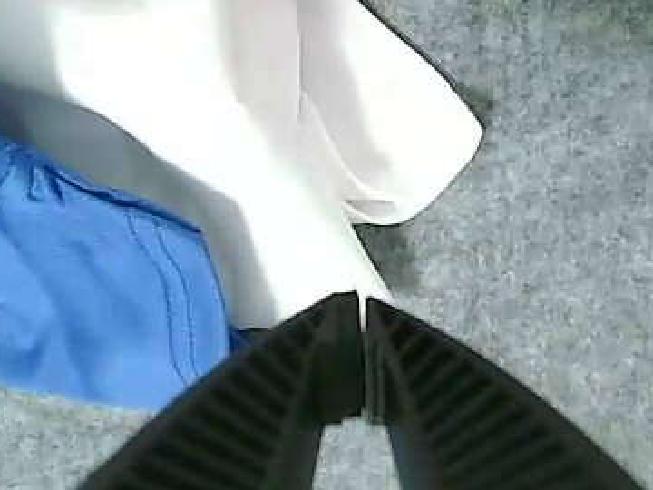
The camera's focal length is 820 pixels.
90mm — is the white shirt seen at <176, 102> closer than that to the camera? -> no
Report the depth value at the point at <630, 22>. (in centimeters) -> about 21.2cm
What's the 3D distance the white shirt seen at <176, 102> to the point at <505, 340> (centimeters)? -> about 12.1cm
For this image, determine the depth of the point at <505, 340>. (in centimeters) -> about 24.5cm
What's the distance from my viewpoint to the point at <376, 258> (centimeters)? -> about 24.8cm
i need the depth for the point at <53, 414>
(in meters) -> about 0.293m
